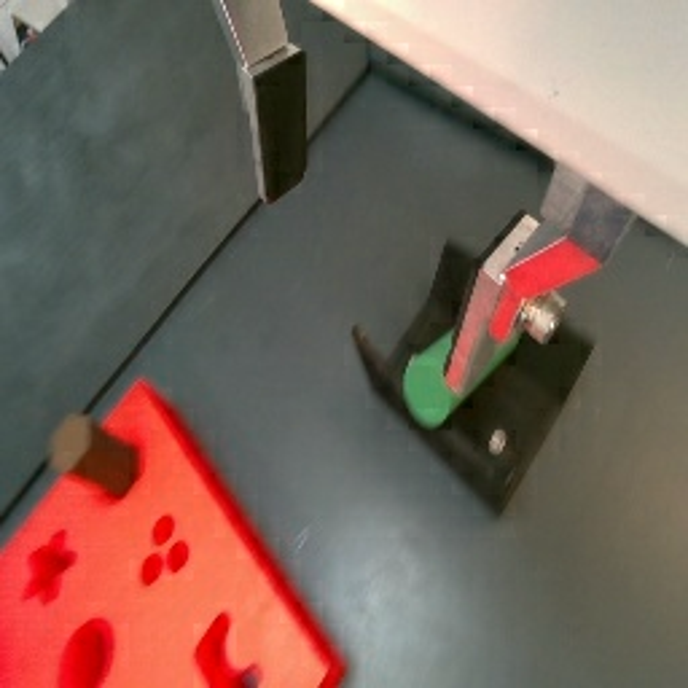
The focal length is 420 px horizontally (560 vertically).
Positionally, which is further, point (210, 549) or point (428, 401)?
point (210, 549)

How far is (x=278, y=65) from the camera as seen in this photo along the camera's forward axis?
12.0cm

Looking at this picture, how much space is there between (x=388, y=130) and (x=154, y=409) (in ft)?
1.03

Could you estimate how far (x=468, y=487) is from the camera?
0.29 metres

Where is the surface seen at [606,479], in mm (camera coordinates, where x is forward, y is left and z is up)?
(280, -182, -67)

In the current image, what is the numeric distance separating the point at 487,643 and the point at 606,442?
0.13 m

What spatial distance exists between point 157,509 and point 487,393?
250 mm

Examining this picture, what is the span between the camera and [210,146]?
42.9 cm

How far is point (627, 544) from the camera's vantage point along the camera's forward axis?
26.4cm

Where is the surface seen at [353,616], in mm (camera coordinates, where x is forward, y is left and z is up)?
(291, -12, -140)

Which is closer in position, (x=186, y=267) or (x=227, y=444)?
(x=227, y=444)

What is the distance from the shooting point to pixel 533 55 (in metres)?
0.06

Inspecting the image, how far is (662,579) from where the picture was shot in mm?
254

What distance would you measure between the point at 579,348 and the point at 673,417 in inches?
2.91

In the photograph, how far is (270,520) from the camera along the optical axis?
0.33 metres

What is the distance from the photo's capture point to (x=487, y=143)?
409 millimetres

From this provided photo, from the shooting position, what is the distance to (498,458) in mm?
295

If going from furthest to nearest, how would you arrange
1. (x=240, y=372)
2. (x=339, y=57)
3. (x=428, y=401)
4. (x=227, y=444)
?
(x=339, y=57), (x=240, y=372), (x=227, y=444), (x=428, y=401)

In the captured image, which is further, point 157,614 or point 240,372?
point 240,372

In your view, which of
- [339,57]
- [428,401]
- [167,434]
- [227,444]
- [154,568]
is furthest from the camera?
[339,57]

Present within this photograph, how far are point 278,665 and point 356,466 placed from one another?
0.392 ft

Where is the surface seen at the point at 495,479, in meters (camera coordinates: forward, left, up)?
(0.238, -0.091, -0.057)

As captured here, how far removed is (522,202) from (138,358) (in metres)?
0.39
